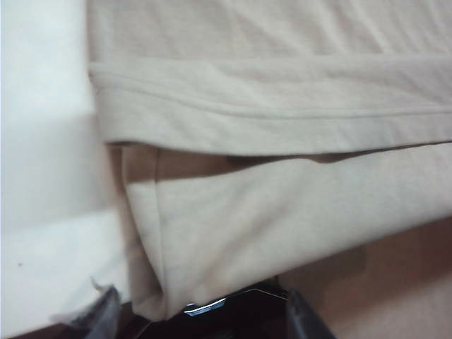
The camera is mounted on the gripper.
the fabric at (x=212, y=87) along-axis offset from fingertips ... 100mm.
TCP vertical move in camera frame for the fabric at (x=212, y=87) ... Up.
